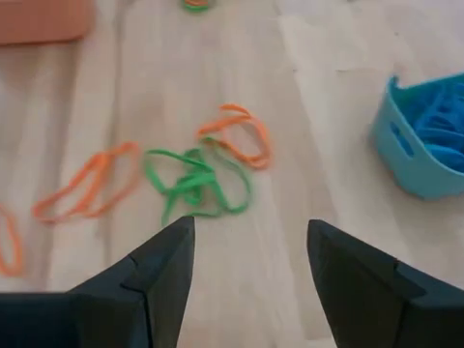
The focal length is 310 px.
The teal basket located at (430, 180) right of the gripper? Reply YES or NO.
YES.
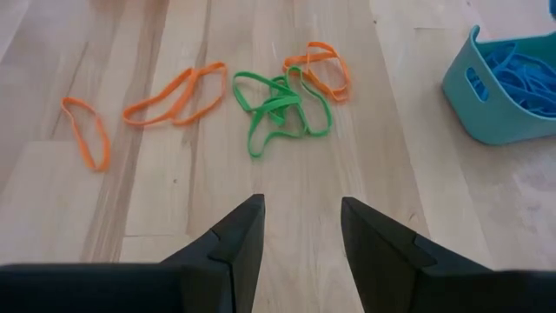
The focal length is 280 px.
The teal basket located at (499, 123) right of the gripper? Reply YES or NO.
YES.
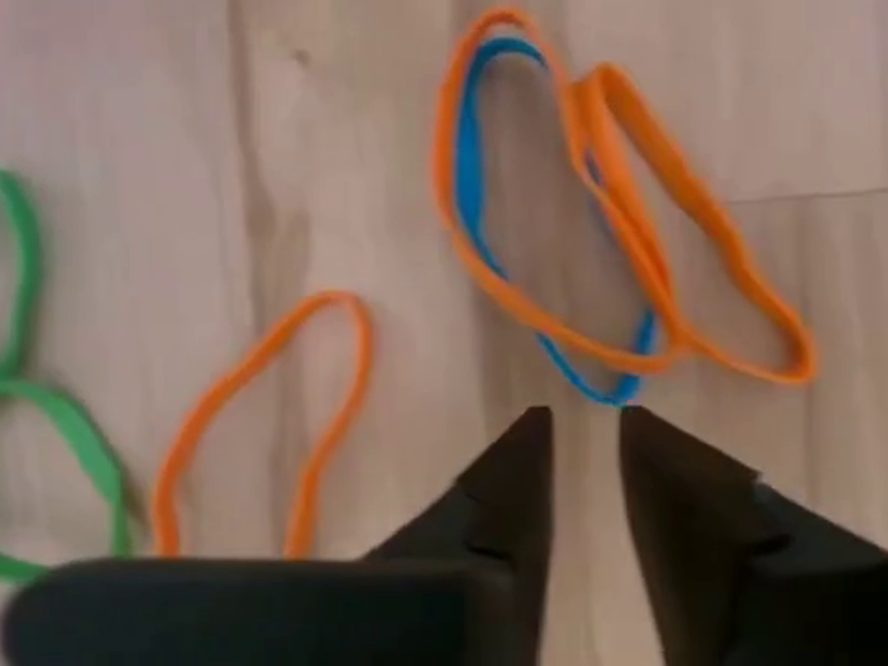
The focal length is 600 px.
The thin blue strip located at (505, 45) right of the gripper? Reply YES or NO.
NO.
